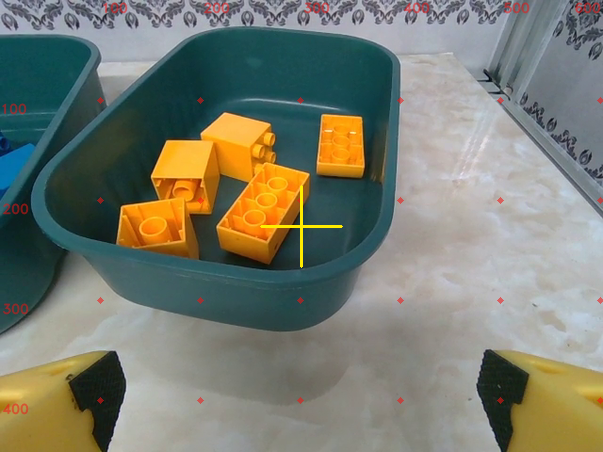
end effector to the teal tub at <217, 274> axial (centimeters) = 4.8
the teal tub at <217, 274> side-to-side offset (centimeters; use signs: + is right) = -3.2
